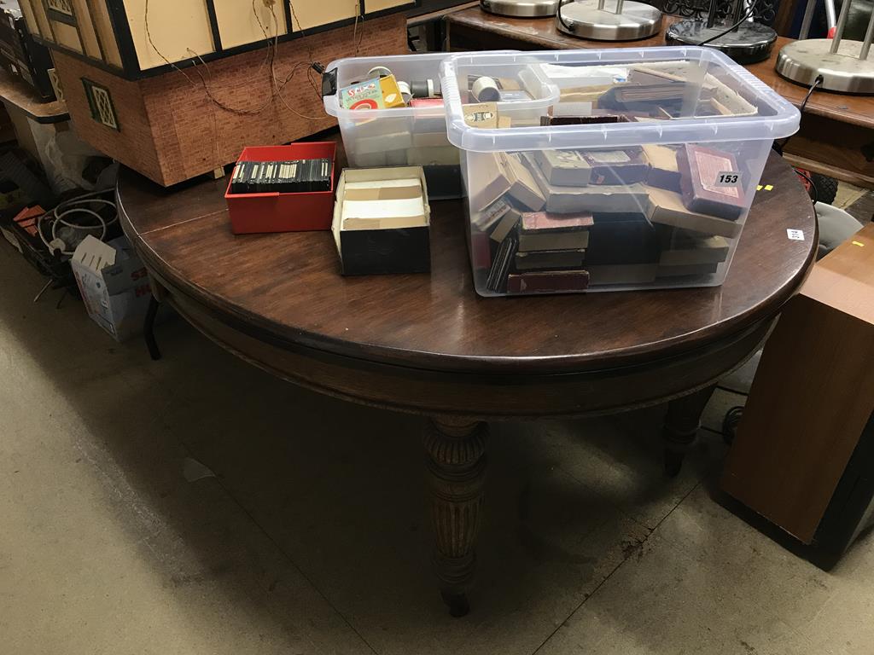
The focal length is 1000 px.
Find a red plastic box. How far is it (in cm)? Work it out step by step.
Position in the image: (283, 203)
Edges: (230, 227), (335, 161)
Apparent size = √((335 − 230)² + (227 − 161)²) = 124 px
True size ≈ 19.7 cm
Distance = focal length × true size / apparent size = 1000 × 19.7 / 124 = 158.9 cm
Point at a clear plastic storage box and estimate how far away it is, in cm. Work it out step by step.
Position in the image: (612, 168)
Edges: (465, 194), (795, 129)
Apparent size = √((795 − 465)² + (194 − 129)²) = 336 px
True size ≈ 47.3 cm
Distance = focal length × true size / apparent size = 1000 × 47.3 / 336 = 140.8 cm
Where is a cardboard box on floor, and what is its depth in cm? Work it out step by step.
Position in the image: (112, 285)
Edges: (90, 234), (132, 335)
Apparent size = √((132 − 90)² + (335 − 234)²) = 109 px
True size ≈ 27.5 cm
Distance = focal length × true size / apparent size = 1000 × 27.5 / 109 = 252.3 cm
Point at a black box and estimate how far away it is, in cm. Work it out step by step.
Position in the image: (387, 228)
Edges: (381, 169), (385, 273)
Apparent size = √((385 − 381)² + (273 − 169)²) = 104 px
True size ≈ 15.5 cm
Distance = focal length × true size / apparent size = 1000 × 15.5 / 104 = 149.0 cm
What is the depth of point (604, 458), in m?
2.219
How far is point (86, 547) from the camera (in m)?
2.028
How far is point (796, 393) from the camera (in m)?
1.864
